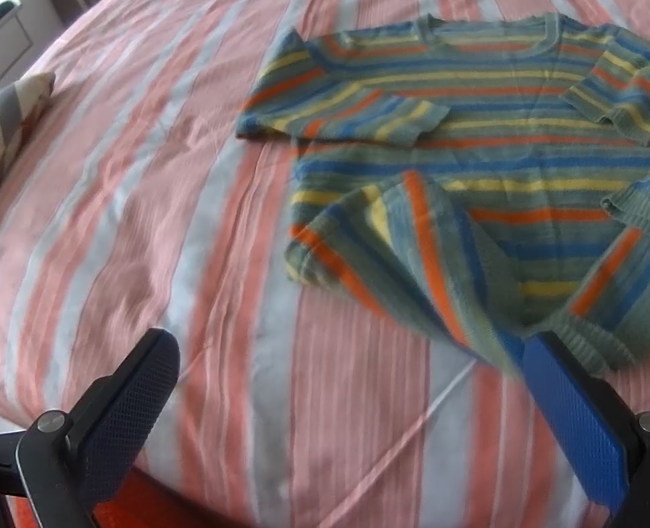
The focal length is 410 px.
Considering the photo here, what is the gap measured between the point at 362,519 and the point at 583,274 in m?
0.169

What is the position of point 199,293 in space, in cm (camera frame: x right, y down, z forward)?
(-7.4, 1.8, 24.3)

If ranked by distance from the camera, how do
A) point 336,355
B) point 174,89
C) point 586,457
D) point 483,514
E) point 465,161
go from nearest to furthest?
1. point 586,457
2. point 483,514
3. point 336,355
4. point 465,161
5. point 174,89

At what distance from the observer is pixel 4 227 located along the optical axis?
1.072 feet

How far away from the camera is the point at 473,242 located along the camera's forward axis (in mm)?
217

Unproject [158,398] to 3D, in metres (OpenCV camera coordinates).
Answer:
(-0.043, 0.035, 0.101)

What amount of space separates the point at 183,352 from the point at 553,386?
0.622ft

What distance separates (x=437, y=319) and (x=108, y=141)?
1.115 feet

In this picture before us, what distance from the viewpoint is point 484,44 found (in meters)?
0.340

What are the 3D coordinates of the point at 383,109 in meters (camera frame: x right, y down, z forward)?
(0.043, -0.116, 0.302)

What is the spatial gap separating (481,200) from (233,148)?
0.187 m

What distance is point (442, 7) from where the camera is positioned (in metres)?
0.402

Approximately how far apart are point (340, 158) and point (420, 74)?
0.396 feet

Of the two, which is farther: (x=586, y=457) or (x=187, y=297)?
(x=187, y=297)

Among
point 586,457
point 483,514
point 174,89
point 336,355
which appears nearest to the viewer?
point 586,457

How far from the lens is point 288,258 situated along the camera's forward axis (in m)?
0.238

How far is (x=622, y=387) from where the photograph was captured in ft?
0.536

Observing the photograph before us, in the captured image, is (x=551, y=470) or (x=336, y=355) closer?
(x=551, y=470)

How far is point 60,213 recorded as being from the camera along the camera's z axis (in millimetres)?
315

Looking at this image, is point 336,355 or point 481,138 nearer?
point 336,355

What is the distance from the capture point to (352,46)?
367mm

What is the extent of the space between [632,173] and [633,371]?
14.1 cm

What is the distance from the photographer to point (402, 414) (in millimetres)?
186
